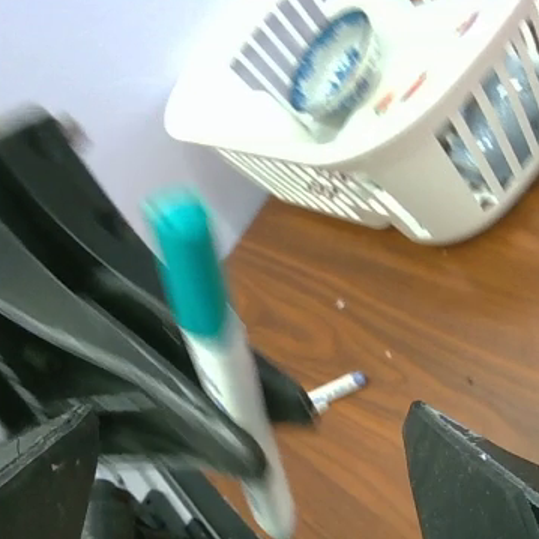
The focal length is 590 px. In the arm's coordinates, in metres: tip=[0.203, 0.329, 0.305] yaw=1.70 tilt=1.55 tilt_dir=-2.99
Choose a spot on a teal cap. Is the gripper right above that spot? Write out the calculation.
Teal cap: at (189, 266)
Where the gripper would land: (248, 418)
Gap right in the picture ≈ 0.021 m (measured parallel to the ground, though from here the point appears left of the landing spot)
Gap up in the picture ≈ 0.008 m
Picture right, in the arm's axes = (cos(yaw), sin(yaw)) = (cos(1.70), sin(1.70)) = (-0.129, 0.992)
Picture up, in the arm's axes = (-sin(yaw), cos(yaw)) = (-0.992, -0.129)
Move = gap right * picture right + gap up * picture up = 0.021 * (-0.129, 0.992) + 0.008 * (-0.992, -0.129) = (-0.011, 0.020) m
Goal = tip + move = (0.203, 0.329) + (-0.011, 0.020) = (0.192, 0.349) m
Distance to move = sqrt((-0.011)^2 + 0.020^2) = 0.023 m
Lined up (within 0.02 m)? 0.023 >= 0.02, so no
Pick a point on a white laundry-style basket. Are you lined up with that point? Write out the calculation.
White laundry-style basket: at (433, 158)
Where the gripper would land: (248, 418)
Gap right in the picture ≈ 0.020 m
Gap up in the picture ≈ 0.285 m
Picture right, in the arm's axes = (cos(yaw), sin(yaw)) = (cos(1.70), sin(1.70)) = (-0.129, 0.992)
Picture up, in the arm's axes = (-sin(yaw), cos(yaw)) = (-0.992, -0.129)
Move = gap right * picture right + gap up * picture up = 0.020 * (-0.129, 0.992) + 0.285 * (-0.992, -0.129) = (-0.285, -0.017) m
Goal = tip + move = (0.203, 0.329) + (-0.285, -0.017) = (-0.082, 0.312) m
Distance to move = sqrt((-0.285)^2 + (-0.017)^2) = 0.286 m
Lined up (within 0.02 m)? 0.286 >= 0.02, so no
